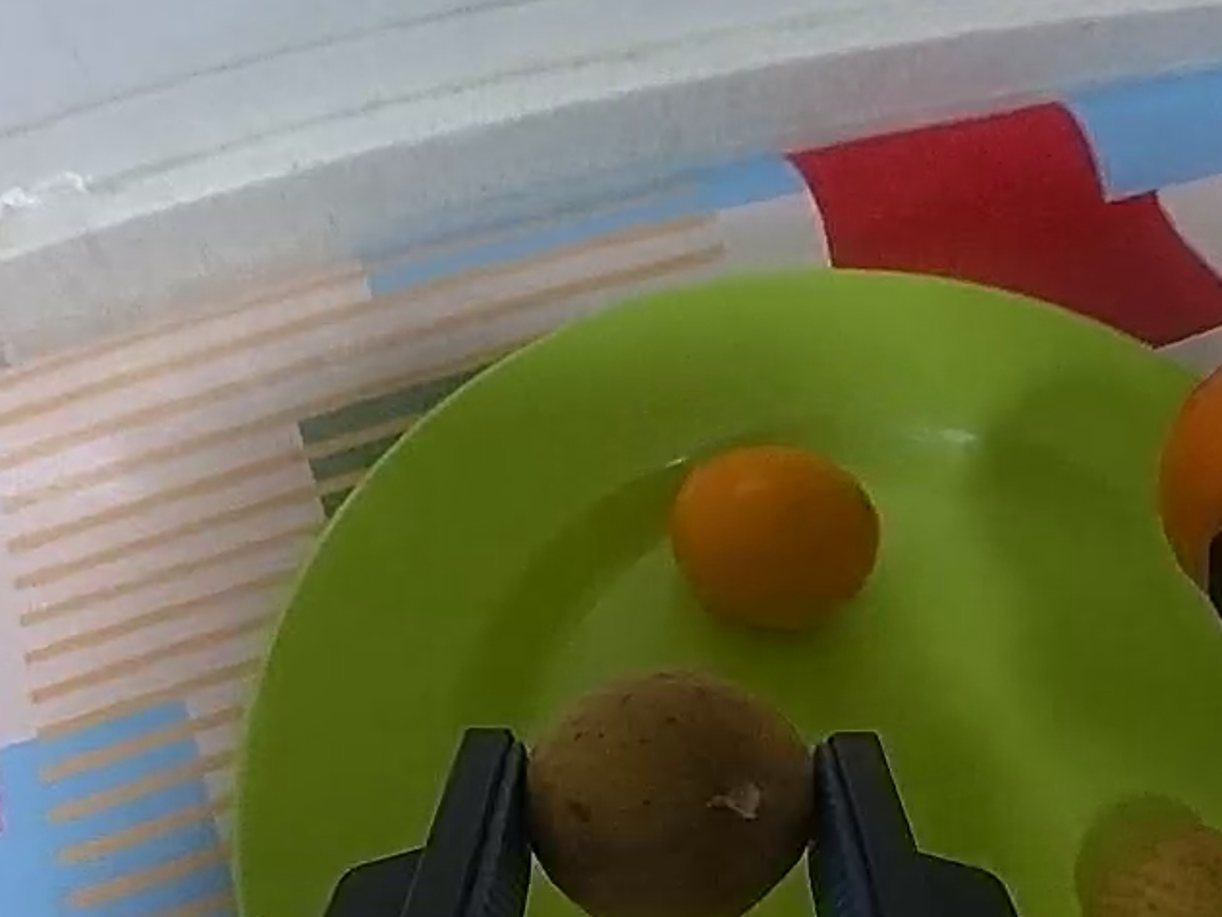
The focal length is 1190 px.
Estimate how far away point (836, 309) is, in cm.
24.0
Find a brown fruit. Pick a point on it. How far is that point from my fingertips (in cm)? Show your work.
Where the fingertips would meet: at (665, 773), depth ≈ 13.1 cm
Brown fruit: at (670, 798), depth ≈ 10.3 cm
Ahead = object depth - fingertip depth = 10.3 - 13.1 = -2.8 cm
Right of the fingertips ≈ 0.1 cm
Down from the fingertips ≈ -0.5 cm
Straight-line distance = √(ahead² + right² + down²) = √((-2.8)² + 0.1² + (-0.5)²) = 2.8 cm
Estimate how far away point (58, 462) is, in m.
0.218
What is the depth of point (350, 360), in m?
0.237
